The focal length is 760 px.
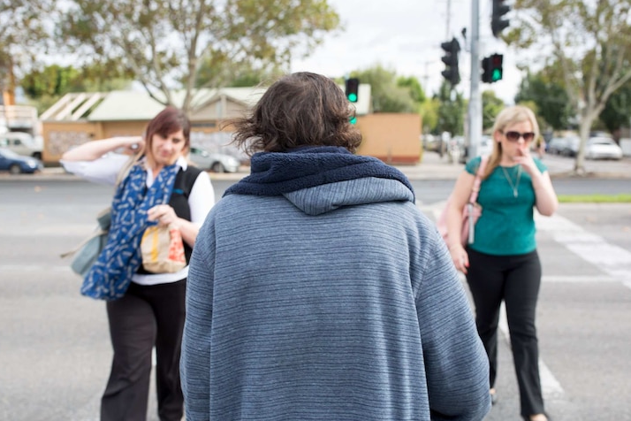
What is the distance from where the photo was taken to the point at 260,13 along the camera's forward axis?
93.3ft

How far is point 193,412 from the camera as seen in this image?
1.92 metres

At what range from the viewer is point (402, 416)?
1761 millimetres

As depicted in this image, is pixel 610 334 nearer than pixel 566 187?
Yes

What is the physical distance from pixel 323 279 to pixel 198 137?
1553 inches

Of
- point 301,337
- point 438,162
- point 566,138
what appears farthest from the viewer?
point 566,138

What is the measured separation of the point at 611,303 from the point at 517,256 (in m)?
3.74

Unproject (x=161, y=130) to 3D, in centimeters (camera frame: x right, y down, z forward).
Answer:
(-76, -39, 377)

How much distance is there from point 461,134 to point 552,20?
26.4m

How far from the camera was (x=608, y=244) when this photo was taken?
11.1 m

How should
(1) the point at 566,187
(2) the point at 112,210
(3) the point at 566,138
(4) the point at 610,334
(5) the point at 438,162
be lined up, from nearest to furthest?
(2) the point at 112,210 < (4) the point at 610,334 < (1) the point at 566,187 < (5) the point at 438,162 < (3) the point at 566,138

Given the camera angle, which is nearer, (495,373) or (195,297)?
(195,297)

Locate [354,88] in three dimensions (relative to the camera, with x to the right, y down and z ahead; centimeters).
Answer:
(83, -258, 1607)

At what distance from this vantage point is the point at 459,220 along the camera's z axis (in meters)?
4.50

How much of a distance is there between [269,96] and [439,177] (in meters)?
29.6

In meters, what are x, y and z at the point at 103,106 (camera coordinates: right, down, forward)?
(-12.44, -6.10, 44.87)

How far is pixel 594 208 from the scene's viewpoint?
15512mm

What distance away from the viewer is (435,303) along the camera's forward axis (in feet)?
5.94

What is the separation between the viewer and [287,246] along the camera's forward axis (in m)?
1.73

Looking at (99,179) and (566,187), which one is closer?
(99,179)

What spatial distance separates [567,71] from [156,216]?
2696 centimetres

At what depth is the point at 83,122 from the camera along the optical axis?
43.9 meters

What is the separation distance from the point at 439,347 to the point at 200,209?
2236 mm
